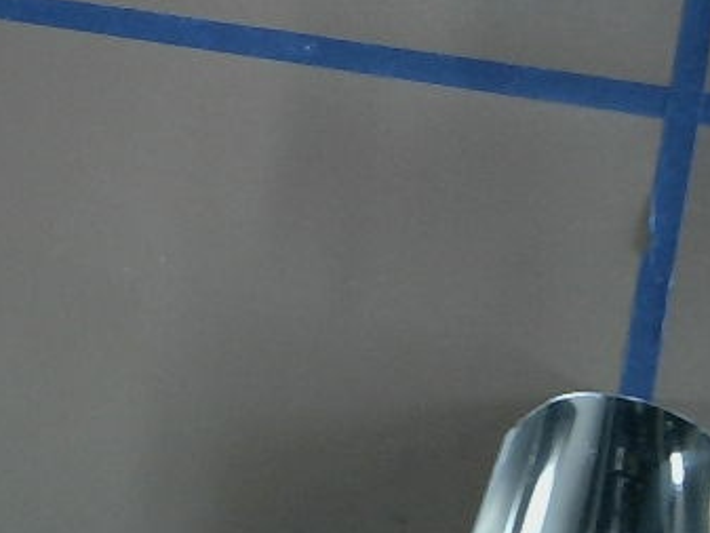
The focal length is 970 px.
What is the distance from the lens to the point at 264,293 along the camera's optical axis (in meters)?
0.312

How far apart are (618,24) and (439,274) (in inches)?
3.77

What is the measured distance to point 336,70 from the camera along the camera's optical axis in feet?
1.015

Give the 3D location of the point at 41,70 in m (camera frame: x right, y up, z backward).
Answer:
(-0.105, 0.066, -0.323)

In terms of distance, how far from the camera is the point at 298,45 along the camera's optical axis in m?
0.311

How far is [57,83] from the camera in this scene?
12.68 inches

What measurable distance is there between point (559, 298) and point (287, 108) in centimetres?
10.4

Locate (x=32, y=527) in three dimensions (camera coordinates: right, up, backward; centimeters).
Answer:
(-10.3, -8.3, -32.1)

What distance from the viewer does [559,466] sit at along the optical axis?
282 mm

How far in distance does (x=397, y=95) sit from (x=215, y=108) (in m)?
0.059

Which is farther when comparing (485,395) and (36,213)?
(36,213)

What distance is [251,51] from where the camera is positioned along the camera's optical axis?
313 mm

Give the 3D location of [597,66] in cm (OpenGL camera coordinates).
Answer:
(7.5, 6.2, -29.8)

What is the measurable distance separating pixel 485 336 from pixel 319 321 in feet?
0.171

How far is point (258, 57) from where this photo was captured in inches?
12.31

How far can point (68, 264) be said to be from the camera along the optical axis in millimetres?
321

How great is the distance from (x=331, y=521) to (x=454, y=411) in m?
0.051

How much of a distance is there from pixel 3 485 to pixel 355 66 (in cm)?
17.6

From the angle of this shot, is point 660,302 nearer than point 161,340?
Yes

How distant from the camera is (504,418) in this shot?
0.987 ft

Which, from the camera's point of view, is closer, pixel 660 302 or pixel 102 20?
pixel 660 302
